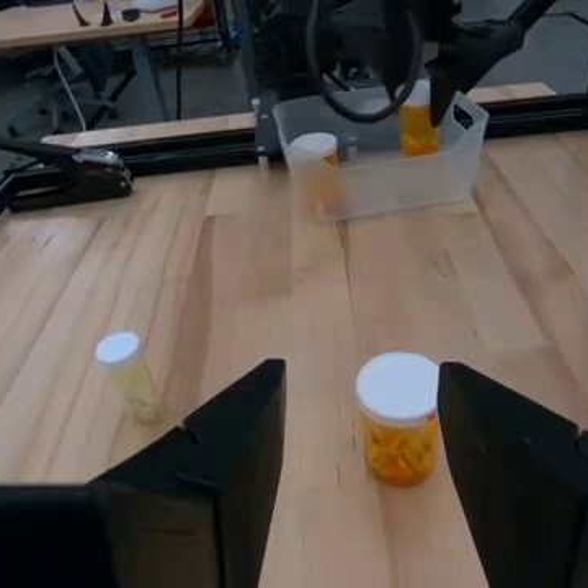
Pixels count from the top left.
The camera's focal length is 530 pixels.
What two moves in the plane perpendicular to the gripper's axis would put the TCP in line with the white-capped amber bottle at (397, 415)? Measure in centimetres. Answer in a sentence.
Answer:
To center the white-capped amber bottle at (397, 415) on the tool axis, the gripper moves 2.5 cm right and 8.3 cm down.
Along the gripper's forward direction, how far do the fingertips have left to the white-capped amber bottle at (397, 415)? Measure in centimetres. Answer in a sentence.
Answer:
The forward offset of the white-capped amber bottle at (397, 415) from the gripper's fingertips along the approach axis is 12.3 cm.
